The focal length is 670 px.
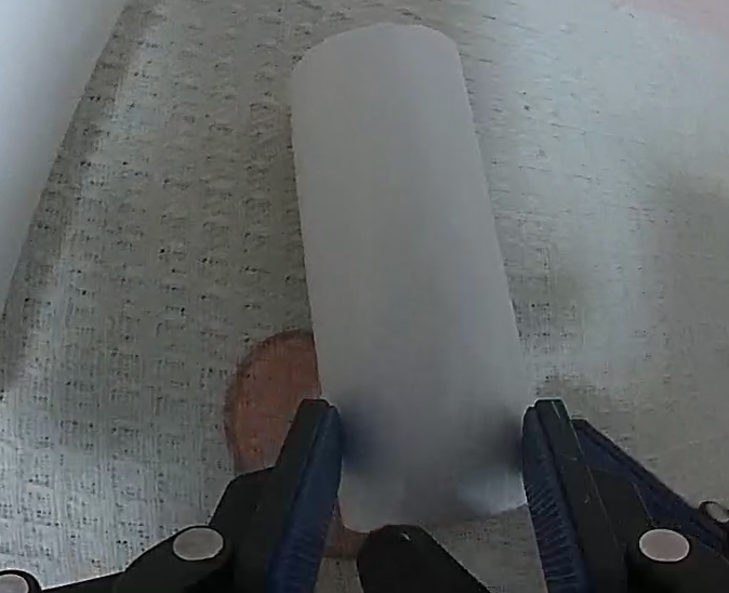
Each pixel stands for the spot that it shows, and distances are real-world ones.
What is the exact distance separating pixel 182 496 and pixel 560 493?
0.089 m

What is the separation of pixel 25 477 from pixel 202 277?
2.51 inches

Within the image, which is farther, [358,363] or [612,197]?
[612,197]

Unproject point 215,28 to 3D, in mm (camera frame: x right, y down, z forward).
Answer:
(-41, -70, 165)

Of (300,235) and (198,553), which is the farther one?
(300,235)

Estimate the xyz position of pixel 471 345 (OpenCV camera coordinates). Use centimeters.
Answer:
(2.0, 1.0, 12.7)

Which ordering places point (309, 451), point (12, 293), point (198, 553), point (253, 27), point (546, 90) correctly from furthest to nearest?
point (546, 90)
point (253, 27)
point (12, 293)
point (309, 451)
point (198, 553)

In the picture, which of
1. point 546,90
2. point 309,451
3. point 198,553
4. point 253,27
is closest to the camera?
point 198,553

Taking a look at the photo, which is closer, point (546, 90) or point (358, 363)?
point (358, 363)

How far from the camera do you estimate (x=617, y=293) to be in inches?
8.14

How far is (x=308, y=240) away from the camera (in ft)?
0.479

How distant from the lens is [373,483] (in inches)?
4.85

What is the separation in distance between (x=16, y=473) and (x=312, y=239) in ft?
0.281

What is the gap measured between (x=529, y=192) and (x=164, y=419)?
0.126 meters

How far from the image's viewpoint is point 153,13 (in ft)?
0.518

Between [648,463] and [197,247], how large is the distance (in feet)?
0.525

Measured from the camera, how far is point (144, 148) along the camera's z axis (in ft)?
0.507

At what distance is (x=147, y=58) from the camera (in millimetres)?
156

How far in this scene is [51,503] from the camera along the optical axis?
133mm

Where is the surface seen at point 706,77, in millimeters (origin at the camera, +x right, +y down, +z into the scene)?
(143, -92, 242)

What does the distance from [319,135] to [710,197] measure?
166 mm

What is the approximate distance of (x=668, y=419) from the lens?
0.689 feet

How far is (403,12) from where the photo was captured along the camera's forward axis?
0.621 ft
